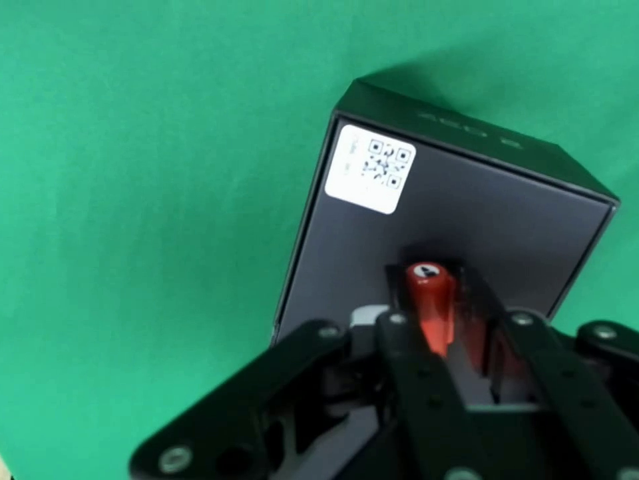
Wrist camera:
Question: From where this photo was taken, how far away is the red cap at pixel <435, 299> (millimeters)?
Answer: 159 millimeters.

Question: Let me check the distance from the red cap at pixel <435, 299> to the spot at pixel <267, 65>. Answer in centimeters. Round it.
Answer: 14 centimeters.

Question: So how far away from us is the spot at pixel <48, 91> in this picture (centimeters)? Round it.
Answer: 25 centimeters.

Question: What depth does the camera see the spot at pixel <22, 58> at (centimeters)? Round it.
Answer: 24 centimeters.

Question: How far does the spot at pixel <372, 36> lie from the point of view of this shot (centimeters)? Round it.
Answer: 22 centimeters.

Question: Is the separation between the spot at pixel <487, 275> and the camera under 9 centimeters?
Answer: No.

